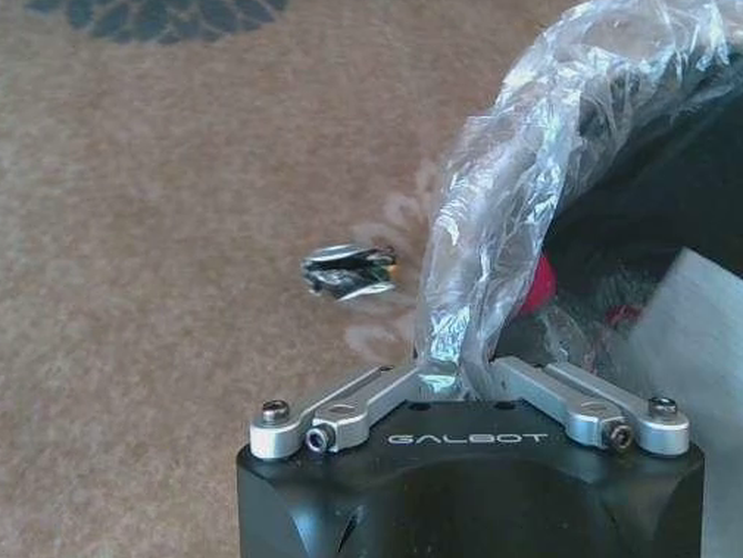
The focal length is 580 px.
**Question:** Could you tell me whether the small crumpled scrap would fit into a gap 9 cm wide?
**Answer:** Yes.

**Question:** From the camera, how far is the small crumpled scrap?
**Answer:** About 46.6 cm.

**Question:** How long is the small crumpled scrap?
**Answer:** About 7.2 cm.

